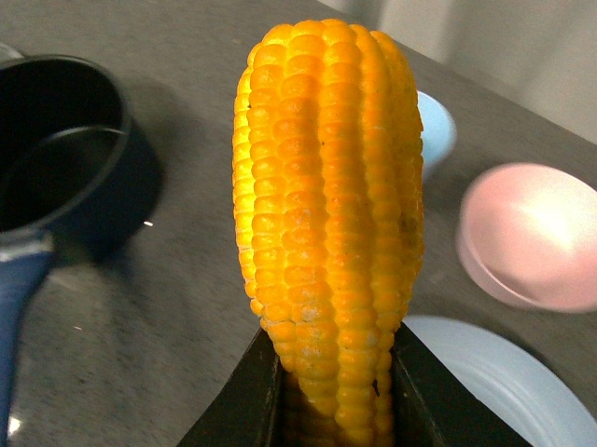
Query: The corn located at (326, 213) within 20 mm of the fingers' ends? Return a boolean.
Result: False
